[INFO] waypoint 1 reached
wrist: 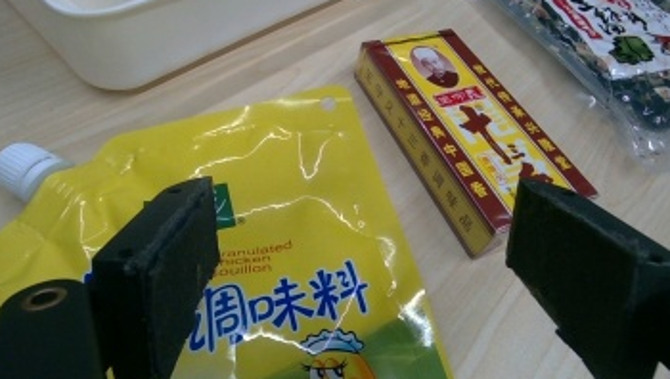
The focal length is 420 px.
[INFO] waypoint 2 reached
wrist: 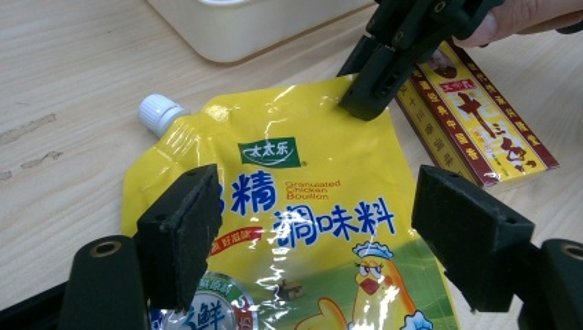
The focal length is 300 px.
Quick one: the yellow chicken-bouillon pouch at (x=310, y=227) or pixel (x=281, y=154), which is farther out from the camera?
pixel (x=281, y=154)
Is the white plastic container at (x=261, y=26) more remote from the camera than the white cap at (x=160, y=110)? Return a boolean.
true
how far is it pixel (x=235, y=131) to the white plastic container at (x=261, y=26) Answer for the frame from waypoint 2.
about 7.4 centimetres
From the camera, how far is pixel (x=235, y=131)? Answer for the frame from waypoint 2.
about 16.8 centimetres
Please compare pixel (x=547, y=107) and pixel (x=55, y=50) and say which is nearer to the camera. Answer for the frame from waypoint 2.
pixel (x=55, y=50)
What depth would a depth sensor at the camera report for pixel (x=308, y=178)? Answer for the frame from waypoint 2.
about 15.5 centimetres
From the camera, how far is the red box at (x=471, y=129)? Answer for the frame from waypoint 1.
about 19.0 centimetres
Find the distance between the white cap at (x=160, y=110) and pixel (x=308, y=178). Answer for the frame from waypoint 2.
about 8.7 centimetres
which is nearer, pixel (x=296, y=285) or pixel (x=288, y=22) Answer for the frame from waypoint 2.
pixel (x=296, y=285)
